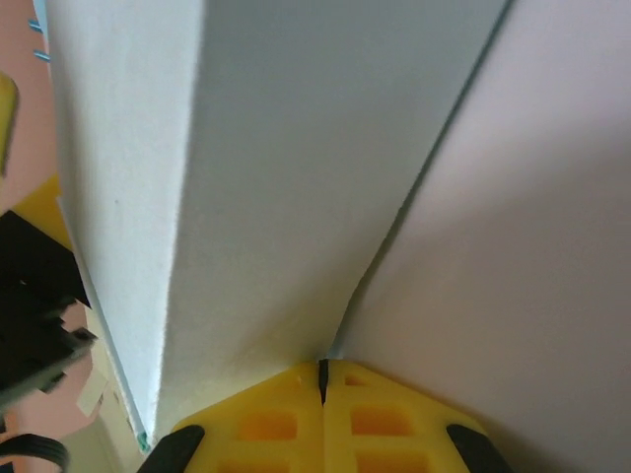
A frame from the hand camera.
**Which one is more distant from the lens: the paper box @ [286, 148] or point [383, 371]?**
point [383, 371]

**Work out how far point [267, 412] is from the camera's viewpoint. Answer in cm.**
7.0

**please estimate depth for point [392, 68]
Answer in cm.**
5.0

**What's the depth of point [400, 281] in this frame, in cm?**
7.9

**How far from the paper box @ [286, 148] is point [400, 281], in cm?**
4.0

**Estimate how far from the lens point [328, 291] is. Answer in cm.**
7.8

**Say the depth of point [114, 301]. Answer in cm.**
9.9

